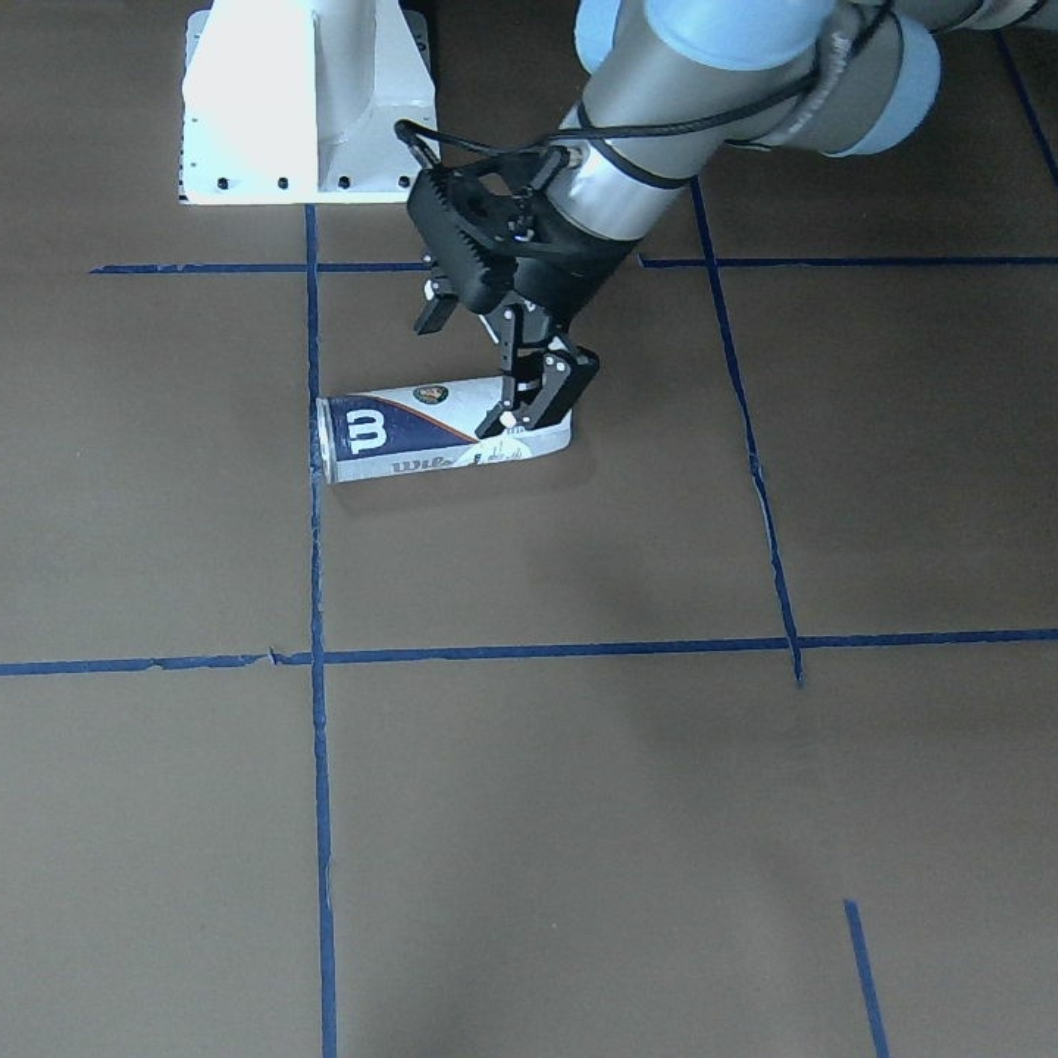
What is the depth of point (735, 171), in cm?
106.7
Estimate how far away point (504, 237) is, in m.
0.53
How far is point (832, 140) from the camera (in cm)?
55.0
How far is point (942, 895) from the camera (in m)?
0.78
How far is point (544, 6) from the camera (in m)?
1.16
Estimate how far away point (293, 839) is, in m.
0.77
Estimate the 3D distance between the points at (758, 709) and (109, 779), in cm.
52.5
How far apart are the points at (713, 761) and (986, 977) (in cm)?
24.4
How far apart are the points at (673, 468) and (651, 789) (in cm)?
29.3
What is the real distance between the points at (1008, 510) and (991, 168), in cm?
41.3
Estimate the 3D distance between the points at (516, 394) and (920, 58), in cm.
28.0
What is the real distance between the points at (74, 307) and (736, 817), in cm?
73.9
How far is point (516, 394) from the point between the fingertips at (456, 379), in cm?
7.4
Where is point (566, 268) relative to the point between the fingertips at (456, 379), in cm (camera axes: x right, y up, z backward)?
5.4, 4.3, 13.1
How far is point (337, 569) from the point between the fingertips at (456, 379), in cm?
22.7
